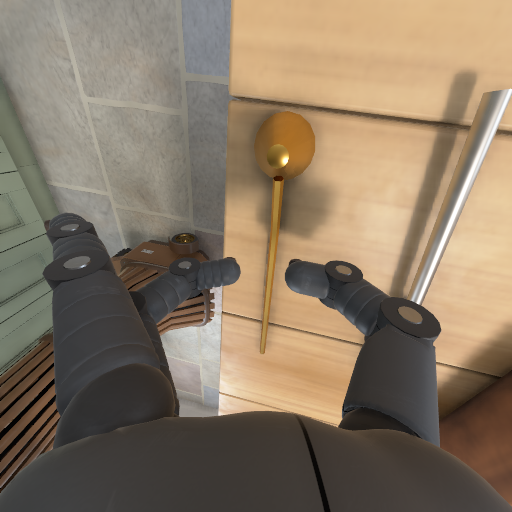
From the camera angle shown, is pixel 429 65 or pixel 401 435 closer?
pixel 401 435

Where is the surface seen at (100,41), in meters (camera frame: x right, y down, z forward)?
(-0.547, -0.754, 0.732)

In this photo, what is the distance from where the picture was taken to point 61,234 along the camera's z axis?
8.4 cm

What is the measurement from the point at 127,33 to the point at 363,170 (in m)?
1.043

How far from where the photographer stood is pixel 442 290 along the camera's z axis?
0.152m

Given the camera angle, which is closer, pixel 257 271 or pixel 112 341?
pixel 112 341

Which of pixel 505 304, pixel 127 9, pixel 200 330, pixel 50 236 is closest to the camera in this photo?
pixel 50 236

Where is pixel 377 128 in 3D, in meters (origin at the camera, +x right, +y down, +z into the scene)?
(0.064, -0.067, 0.110)

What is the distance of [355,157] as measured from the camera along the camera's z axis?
0.118m

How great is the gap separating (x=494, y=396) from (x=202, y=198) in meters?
0.993

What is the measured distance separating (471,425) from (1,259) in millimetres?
1543

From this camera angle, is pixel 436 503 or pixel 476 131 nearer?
pixel 436 503

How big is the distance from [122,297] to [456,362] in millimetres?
265

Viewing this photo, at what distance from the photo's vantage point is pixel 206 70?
717 millimetres

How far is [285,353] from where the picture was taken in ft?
0.746

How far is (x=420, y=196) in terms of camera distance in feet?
0.402

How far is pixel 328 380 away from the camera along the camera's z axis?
23.8cm

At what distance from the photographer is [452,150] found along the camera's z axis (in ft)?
0.356

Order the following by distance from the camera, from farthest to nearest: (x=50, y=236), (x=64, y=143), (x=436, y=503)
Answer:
(x=64, y=143) > (x=50, y=236) > (x=436, y=503)

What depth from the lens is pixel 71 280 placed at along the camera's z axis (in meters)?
0.061

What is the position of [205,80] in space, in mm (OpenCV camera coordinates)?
(-178, -618, 734)

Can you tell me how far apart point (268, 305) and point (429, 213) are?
0.430 ft

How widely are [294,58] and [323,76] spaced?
0.054 feet
